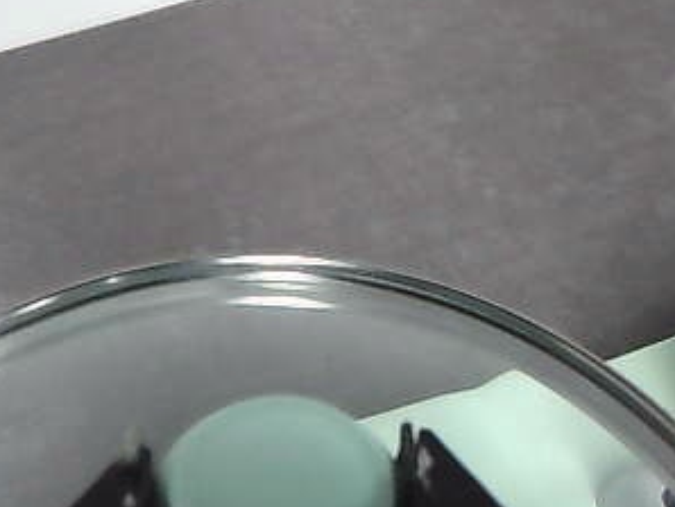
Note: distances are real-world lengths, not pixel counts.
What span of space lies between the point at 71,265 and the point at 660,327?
0.292 meters

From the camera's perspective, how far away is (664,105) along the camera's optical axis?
23.50 inches

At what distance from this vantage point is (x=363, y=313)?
0.188 metres

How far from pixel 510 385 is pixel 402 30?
1.614 feet

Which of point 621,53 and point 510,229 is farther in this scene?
point 621,53

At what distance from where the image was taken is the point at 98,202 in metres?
0.551

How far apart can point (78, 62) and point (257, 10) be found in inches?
4.72

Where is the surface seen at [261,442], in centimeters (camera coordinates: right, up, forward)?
(-0.9, -2.2, 11.8)

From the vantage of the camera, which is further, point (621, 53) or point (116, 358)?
point (621, 53)

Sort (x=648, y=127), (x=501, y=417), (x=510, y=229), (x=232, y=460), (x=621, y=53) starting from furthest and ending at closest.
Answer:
(x=621, y=53) > (x=648, y=127) > (x=510, y=229) > (x=501, y=417) > (x=232, y=460)

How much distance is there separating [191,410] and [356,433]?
62 mm

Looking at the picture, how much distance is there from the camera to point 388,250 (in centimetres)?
52.9

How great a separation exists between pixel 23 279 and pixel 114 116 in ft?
0.414

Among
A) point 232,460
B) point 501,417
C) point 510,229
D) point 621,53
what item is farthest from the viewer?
point 621,53

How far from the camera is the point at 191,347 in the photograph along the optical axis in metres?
0.183

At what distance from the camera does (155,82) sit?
615 millimetres

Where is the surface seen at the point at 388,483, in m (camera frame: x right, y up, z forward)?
(0.006, -0.026, 0.116)

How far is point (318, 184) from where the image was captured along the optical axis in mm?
560

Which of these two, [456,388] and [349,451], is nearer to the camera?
[349,451]

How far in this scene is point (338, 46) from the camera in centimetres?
63.4

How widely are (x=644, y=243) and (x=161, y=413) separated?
40.3 cm

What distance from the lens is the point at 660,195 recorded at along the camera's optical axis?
21.71 inches

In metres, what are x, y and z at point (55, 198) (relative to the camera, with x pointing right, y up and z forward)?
(-0.154, 0.030, 0.554)
